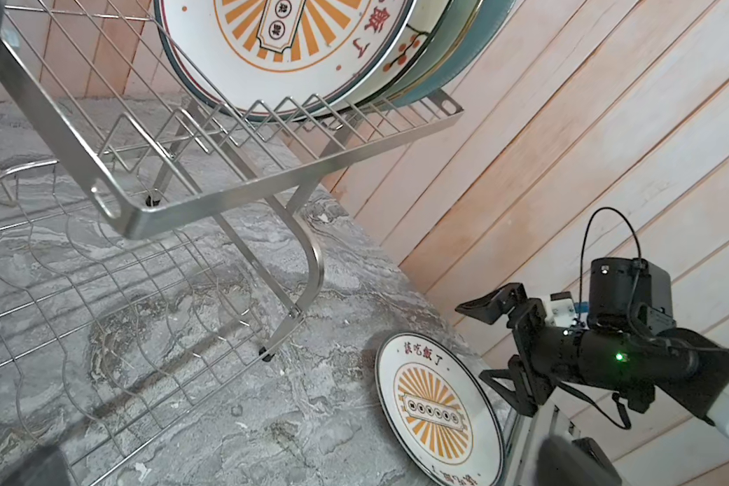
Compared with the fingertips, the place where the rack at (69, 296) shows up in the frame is higher.
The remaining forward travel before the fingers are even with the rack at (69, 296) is 31.0 centimeters.
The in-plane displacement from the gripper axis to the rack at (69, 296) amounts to 22.0 centimeters left and 19.8 centimeters down.
